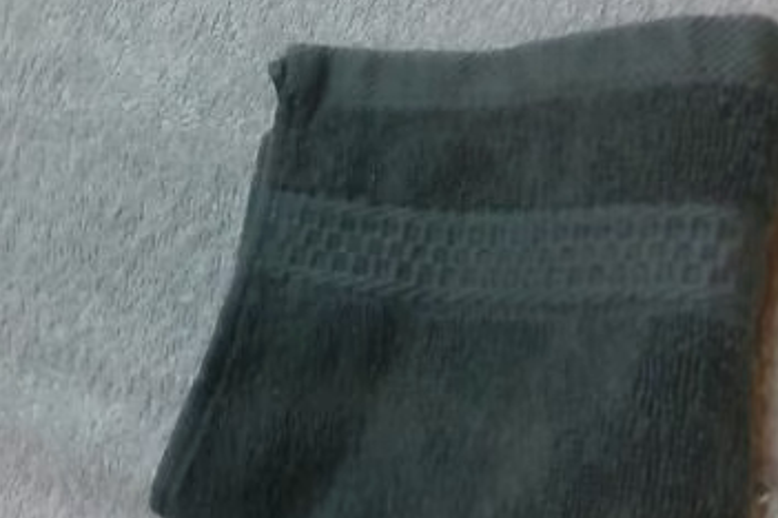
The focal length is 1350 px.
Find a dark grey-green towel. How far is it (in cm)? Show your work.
Pixel: (471, 403)
Edge pixels: (232, 286), (754, 345)
Size in the image = √((754 - 232)² + (345 - 286)²) = 525 px
Physical size ≈ 14.7 cm
Distance from the camera = focal length × physical size / size in the image = 1350 × 14.7 / 525 = 37.8 cm
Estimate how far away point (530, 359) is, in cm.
35.7
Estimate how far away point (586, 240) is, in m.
0.36
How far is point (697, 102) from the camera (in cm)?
36.0
